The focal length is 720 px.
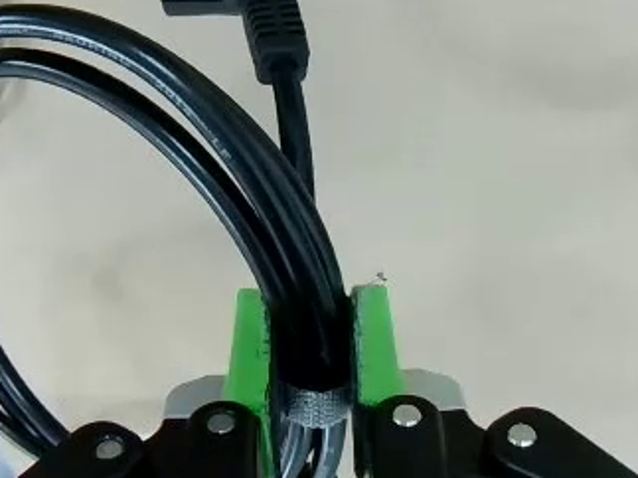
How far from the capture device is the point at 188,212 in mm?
381

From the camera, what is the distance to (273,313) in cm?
14.4

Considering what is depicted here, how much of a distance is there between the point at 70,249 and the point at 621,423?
1.147 feet

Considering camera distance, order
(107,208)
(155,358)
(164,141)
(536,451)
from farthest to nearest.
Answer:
(155,358)
(107,208)
(164,141)
(536,451)

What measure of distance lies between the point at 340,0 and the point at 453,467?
9.57 inches

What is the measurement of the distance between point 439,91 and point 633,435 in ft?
0.828

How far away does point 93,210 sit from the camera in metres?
0.395

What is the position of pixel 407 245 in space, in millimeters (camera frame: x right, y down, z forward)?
(45, 4, 364)

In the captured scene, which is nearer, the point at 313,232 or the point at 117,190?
the point at 313,232

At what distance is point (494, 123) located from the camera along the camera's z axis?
0.320 meters

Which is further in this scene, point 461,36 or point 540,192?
point 540,192

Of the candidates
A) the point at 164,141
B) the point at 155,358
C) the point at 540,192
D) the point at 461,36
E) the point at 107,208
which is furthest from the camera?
the point at 155,358

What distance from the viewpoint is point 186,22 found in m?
0.324

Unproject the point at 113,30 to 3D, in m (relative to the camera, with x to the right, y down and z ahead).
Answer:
(-0.040, -0.040, 0.131)

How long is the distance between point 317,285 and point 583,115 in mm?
216

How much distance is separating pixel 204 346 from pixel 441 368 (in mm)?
142

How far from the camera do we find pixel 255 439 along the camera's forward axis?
4.22 inches

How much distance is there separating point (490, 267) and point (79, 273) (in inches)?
9.55

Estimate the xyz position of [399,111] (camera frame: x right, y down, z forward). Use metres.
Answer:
(0.038, -0.059, 0.327)

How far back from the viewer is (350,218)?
36.2cm

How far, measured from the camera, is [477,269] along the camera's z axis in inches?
14.32

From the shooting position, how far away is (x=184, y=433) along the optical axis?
0.359ft
